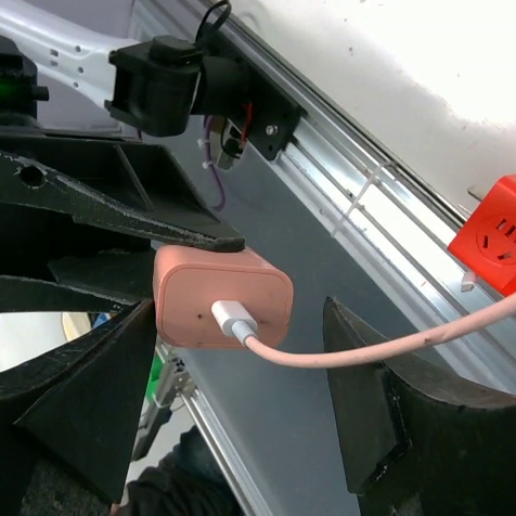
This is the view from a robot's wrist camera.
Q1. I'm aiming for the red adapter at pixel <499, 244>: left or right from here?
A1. right

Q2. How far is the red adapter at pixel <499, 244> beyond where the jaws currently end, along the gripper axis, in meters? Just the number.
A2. 0.087

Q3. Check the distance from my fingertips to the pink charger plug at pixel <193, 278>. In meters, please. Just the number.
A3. 0.027

